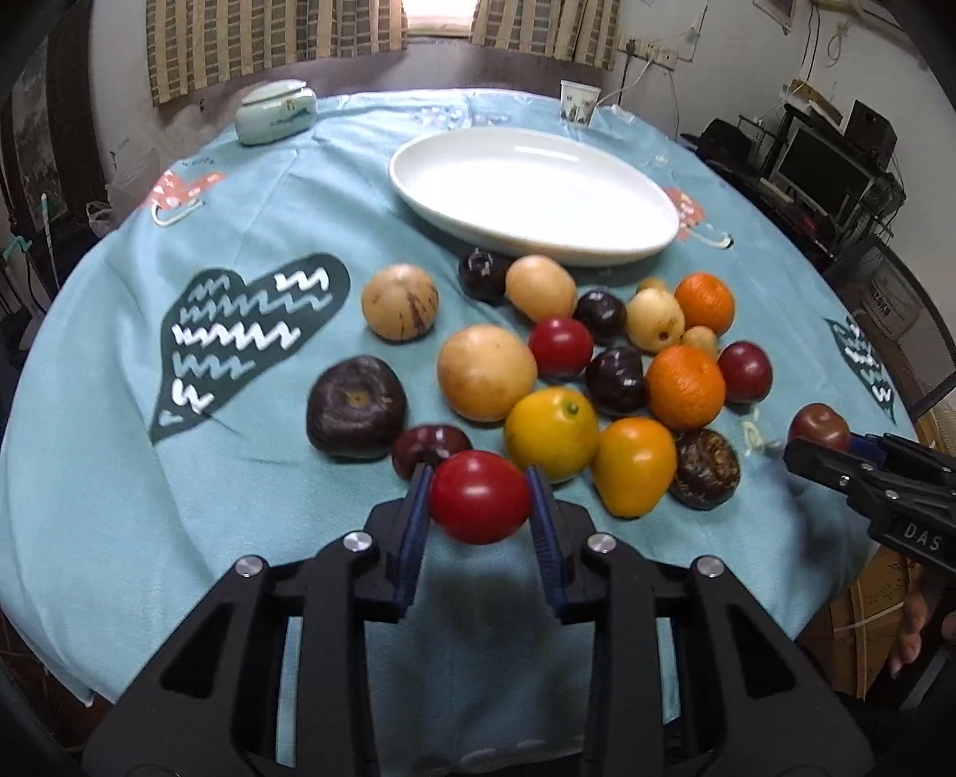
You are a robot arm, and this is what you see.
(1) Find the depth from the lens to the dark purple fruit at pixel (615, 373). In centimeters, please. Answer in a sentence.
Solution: Looking through the camera, the dark purple fruit at pixel (615, 373) is about 16.7cm away.
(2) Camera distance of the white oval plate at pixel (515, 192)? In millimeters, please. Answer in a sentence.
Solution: The range from the camera to the white oval plate at pixel (515, 192) is 305mm.
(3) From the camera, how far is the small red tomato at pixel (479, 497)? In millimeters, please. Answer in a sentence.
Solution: In camera coordinates, the small red tomato at pixel (479, 497) has a depth of 100mm.
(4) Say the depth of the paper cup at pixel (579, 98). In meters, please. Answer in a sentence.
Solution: The z-distance from the camera to the paper cup at pixel (579, 98) is 0.473m.
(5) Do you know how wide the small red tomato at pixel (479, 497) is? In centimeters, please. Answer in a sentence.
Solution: A grasp on the small red tomato at pixel (479, 497) requires a jaw opening of about 3.1cm.
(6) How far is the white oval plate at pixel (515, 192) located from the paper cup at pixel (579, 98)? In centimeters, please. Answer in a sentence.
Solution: Going straight from the white oval plate at pixel (515, 192) to the paper cup at pixel (579, 98) covers 37.7cm.
